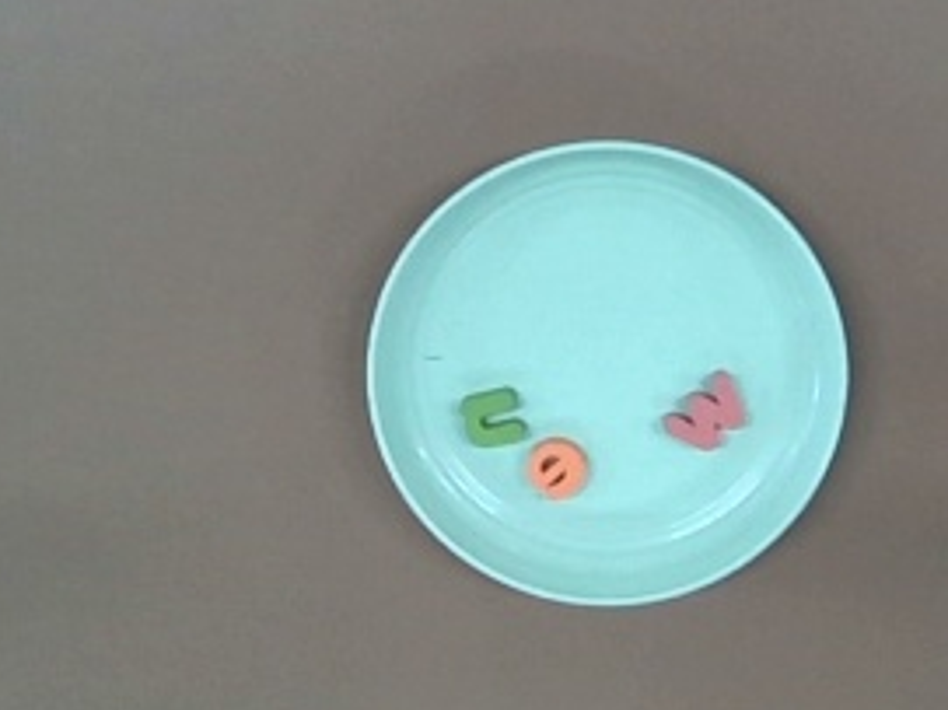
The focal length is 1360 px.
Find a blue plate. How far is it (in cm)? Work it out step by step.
Position in the image: (596, 278)
Edges: (369, 374), (844, 374)
Size in pixels = 844 - 369 = 475 px
Real size ≈ 19.8 cm
Distance from the camera = focal length × real size / size in pixels = 1360 × 19.8 / 475 = 56.7 cm
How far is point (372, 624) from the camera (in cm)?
61.6
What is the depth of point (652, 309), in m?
0.57
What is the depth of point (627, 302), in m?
0.57
